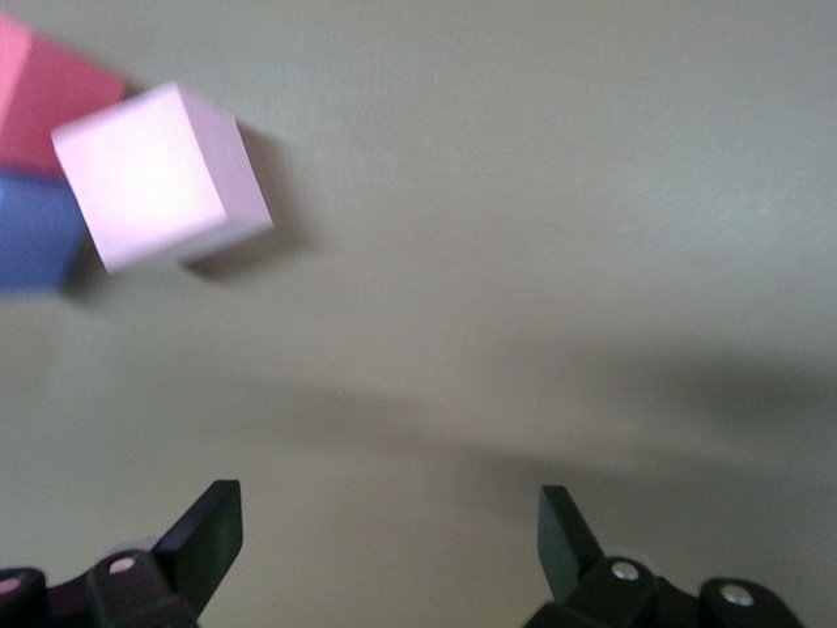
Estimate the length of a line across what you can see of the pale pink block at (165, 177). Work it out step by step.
True span ≈ 8.2 cm
Edges: (82, 212), (243, 146)
Span in the image = √((243 - 82)² + (212 - 146)²) = 174 px
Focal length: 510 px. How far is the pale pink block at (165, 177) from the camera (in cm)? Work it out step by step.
Distance = focal length · true span / span in the image = 510 · 8.2 / 174 = 24.0 cm
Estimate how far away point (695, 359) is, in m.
0.269
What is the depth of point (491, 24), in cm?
25.5
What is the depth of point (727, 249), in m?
0.260
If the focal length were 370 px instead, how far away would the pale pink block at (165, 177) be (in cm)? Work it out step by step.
Distance = focal length · true span / span in the image = 370 · 8.2 / 174 = 17.4 cm
